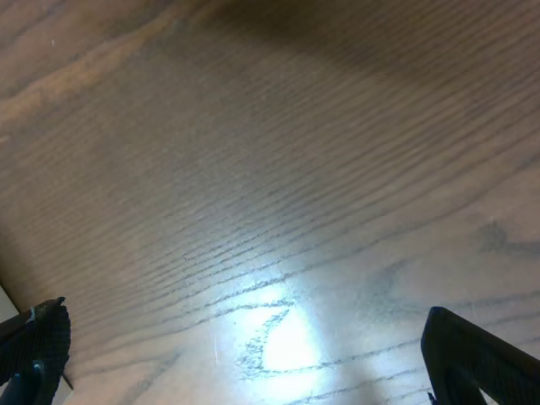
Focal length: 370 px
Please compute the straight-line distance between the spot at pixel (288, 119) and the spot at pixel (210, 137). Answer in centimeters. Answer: approx. 4.7cm
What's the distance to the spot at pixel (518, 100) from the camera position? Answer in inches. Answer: approx. 8.2in
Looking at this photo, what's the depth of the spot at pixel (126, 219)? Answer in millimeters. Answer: approx. 232mm
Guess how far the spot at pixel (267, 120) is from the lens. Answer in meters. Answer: approx. 0.215m
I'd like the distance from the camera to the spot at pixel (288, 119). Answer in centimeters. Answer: approx. 21.5cm
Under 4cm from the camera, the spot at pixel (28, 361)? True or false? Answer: false
